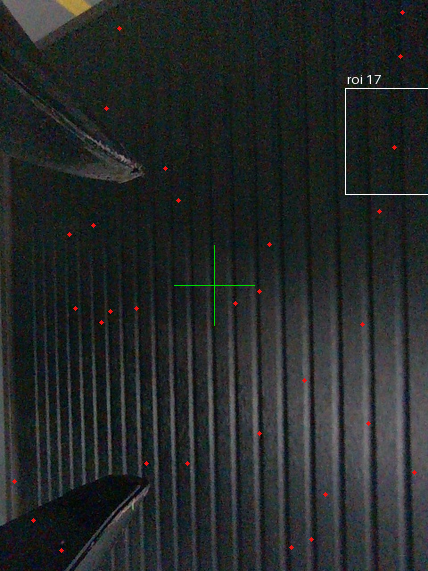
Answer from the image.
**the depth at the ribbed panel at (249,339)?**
The depth is 31.1 centimeters.

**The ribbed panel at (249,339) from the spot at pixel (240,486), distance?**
Estimated: 13.1 centimeters.

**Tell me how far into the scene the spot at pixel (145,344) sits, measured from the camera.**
I'd estimate 37.1 centimeters.

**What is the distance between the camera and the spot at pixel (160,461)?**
It's 36.3 centimeters away.

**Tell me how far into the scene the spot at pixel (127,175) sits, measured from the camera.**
Estimated at 9.7 centimeters.

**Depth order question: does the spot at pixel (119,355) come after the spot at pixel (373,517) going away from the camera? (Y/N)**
Y

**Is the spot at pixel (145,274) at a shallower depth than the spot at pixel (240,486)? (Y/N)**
N

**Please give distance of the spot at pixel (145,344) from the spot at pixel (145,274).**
Straight line: 7.2 centimeters.

